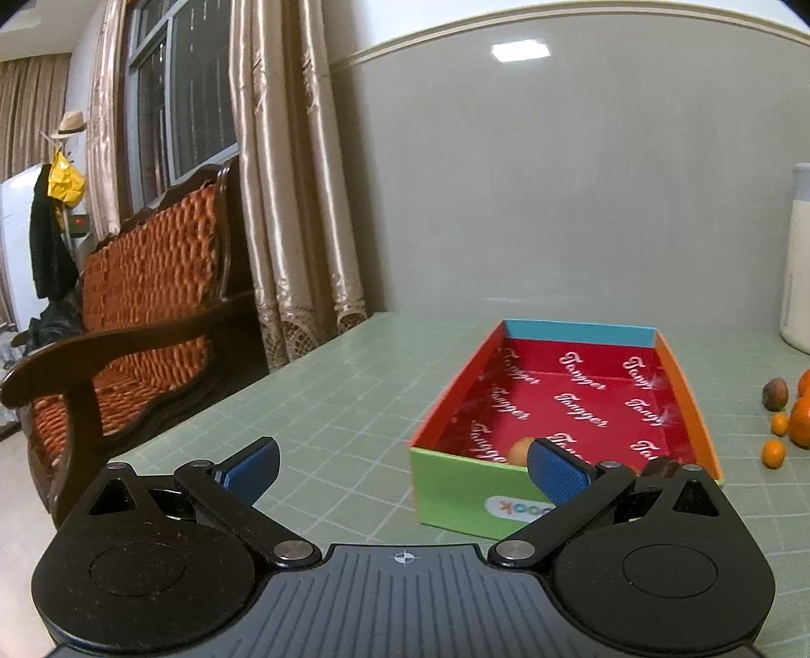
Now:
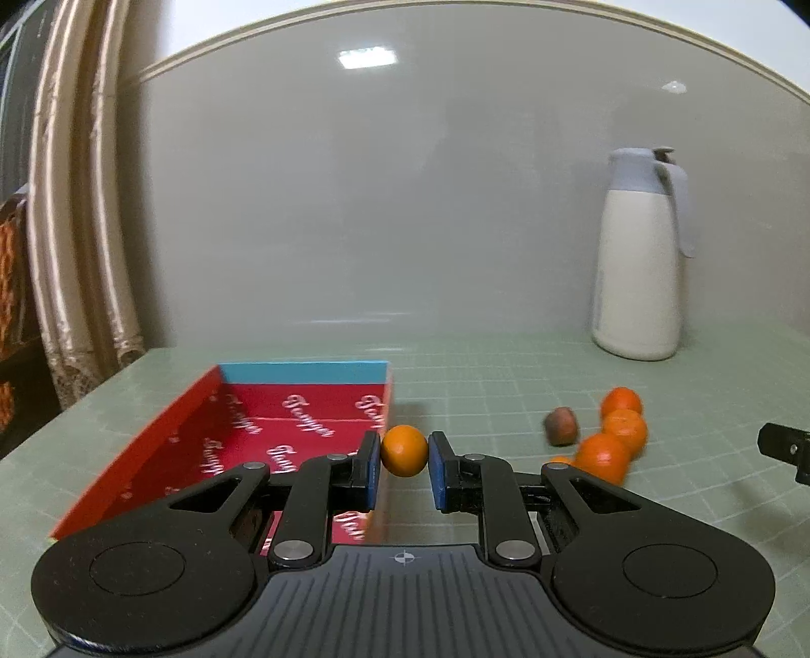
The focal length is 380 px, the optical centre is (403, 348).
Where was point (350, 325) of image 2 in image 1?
[579, 304]
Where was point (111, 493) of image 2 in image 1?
[446, 417]
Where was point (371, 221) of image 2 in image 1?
[603, 211]
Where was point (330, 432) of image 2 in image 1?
[603, 386]
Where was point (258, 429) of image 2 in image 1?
[537, 380]
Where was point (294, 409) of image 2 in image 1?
[568, 365]
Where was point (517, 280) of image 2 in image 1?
[722, 276]
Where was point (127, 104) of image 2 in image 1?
[339, 84]
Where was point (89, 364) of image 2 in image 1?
[309, 321]
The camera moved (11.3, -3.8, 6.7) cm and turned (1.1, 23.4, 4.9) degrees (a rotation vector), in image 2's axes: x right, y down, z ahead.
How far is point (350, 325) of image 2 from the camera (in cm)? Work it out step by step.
Match in image 1: (579, 304)
Lens distortion: too large to triangulate
Depth by eye ≈ 57.8 cm
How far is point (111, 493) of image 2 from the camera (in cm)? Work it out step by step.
Match in image 1: (446, 417)
Lens distortion: too large to triangulate
Depth by eye ≈ 17.0 cm
